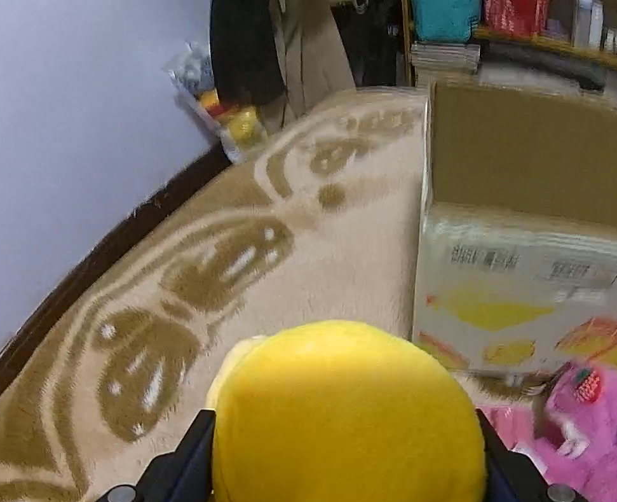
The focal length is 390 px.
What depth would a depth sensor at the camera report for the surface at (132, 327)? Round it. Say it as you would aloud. Twenty-seven centimetres.
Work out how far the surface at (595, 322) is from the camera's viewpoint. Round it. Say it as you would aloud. Fourteen centimetres.
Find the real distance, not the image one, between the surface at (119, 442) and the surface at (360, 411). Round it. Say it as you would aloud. Twenty centimetres.
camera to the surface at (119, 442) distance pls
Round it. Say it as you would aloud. Twenty-one centimetres.
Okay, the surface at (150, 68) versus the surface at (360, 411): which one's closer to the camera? The surface at (360, 411).
